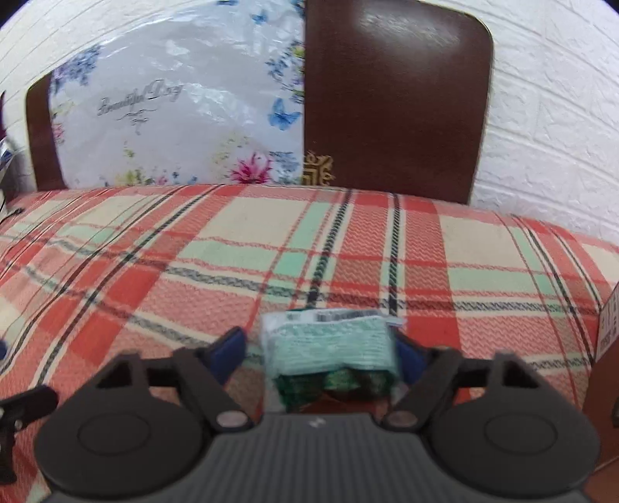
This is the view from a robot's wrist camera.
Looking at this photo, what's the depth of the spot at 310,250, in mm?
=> The depth is 211 millimeters.
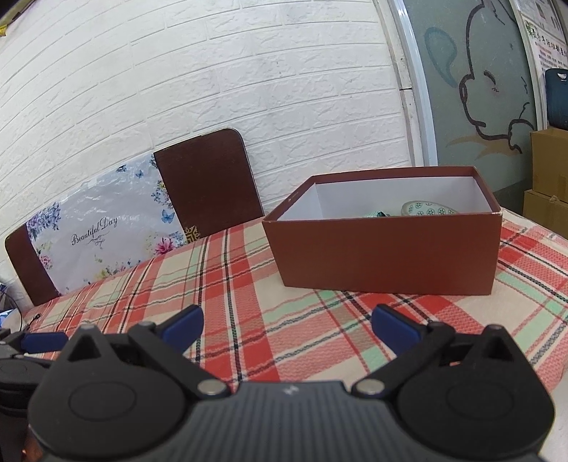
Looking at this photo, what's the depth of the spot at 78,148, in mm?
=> The depth is 510 millimeters.
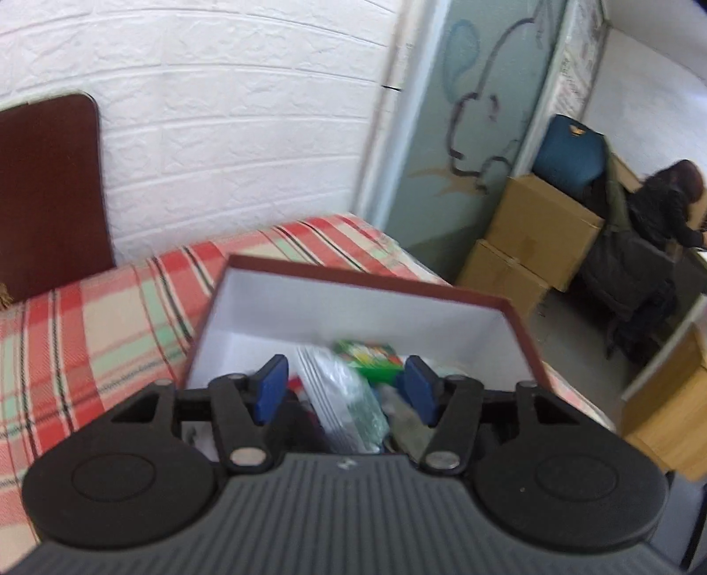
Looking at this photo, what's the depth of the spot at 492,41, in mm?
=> The depth is 620 millimeters.
